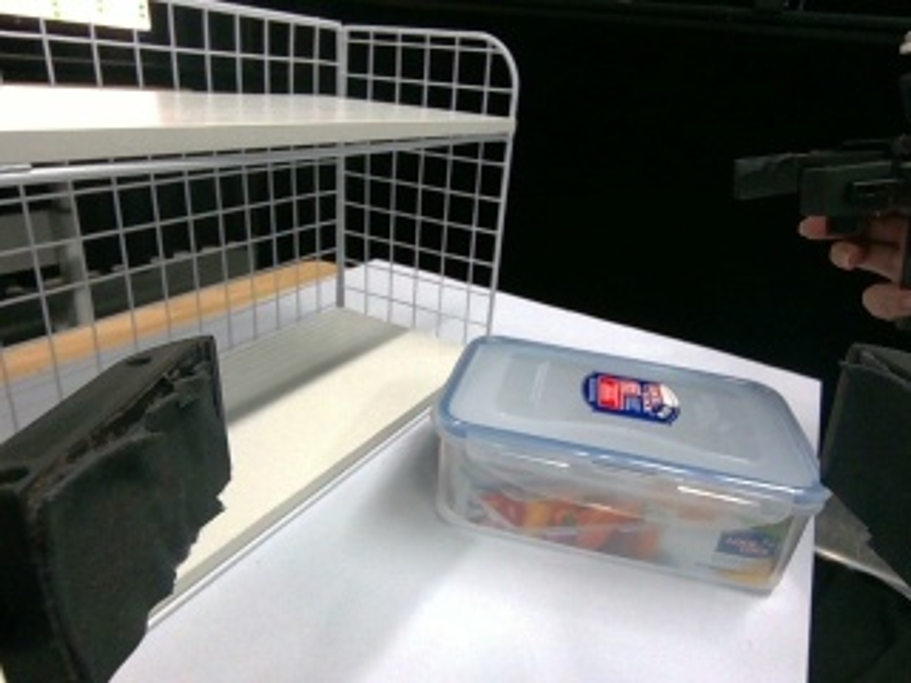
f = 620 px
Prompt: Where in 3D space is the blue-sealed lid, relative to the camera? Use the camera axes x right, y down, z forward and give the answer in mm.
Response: 97, 41, 327

